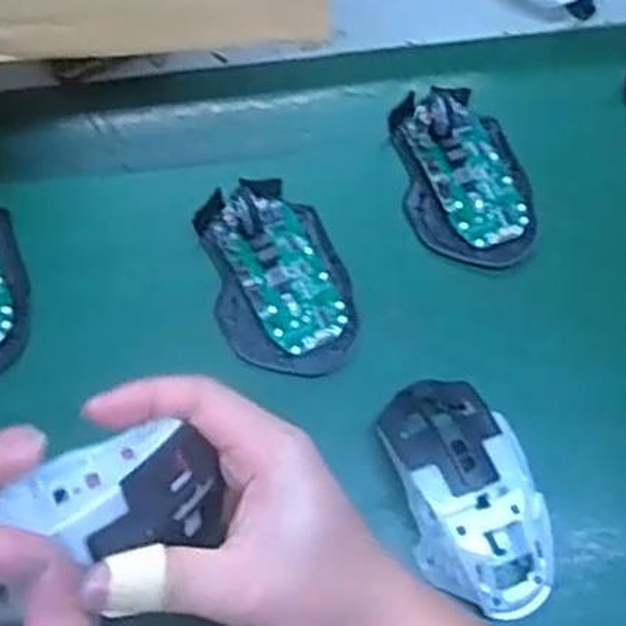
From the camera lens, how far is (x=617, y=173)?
0.545 metres

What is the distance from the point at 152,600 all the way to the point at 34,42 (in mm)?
239

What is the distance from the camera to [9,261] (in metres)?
0.491

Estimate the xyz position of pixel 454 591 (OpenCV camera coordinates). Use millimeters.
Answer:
(67, 132, 434)

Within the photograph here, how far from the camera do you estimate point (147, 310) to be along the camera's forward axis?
49.5cm

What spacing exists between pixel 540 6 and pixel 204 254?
10.81 inches

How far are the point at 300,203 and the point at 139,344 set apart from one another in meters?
0.124

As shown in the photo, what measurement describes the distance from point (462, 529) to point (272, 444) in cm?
12.5

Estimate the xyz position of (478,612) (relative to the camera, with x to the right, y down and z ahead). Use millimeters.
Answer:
(77, 141, 432)

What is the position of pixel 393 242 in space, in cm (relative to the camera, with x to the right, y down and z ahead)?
(4.6, -4.1, 51.5)

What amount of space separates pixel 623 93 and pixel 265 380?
0.950 ft

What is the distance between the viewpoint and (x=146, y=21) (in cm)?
38.7

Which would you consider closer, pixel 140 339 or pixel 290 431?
pixel 290 431

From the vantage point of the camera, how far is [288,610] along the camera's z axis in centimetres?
33.7

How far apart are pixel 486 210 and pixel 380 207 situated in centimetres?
6.1

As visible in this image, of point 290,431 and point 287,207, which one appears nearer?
point 290,431

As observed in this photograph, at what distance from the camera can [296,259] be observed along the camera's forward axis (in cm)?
49.9

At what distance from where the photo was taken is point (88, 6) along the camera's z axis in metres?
0.382

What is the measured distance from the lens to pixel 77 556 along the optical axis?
1.070ft

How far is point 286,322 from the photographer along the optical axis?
0.483 metres
